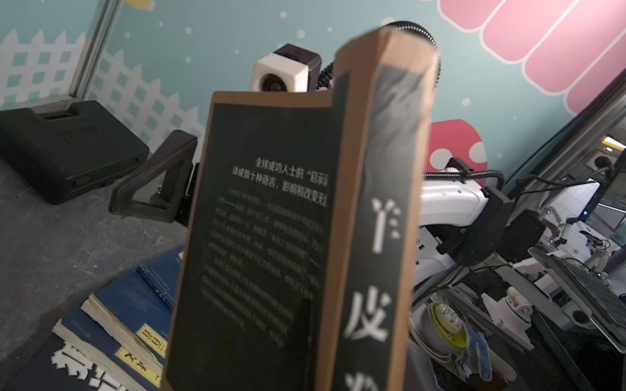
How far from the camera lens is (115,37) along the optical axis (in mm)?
728

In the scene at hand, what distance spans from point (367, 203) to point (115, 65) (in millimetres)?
924

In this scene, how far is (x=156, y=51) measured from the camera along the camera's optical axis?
735 millimetres

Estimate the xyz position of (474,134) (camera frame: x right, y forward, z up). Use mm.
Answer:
(338, 764, 128)

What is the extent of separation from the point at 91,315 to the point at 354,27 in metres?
0.688

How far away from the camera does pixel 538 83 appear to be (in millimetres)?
719

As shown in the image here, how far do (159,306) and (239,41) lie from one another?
0.550 metres

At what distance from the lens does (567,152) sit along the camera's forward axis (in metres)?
0.735

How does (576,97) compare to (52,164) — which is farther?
(576,97)

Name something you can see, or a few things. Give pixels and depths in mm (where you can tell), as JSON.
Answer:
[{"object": "brown book", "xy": [297, 252]}, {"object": "navy books", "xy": [121, 323], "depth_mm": 463}]

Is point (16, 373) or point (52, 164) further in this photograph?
point (52, 164)

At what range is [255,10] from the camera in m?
0.691

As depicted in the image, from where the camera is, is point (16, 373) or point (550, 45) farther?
point (550, 45)

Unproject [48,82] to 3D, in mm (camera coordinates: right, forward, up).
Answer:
(-653, 687, 259)

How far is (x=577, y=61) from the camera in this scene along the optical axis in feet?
2.301

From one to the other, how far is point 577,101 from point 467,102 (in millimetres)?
196

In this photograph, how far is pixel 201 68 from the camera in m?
0.743

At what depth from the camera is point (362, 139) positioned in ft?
0.213
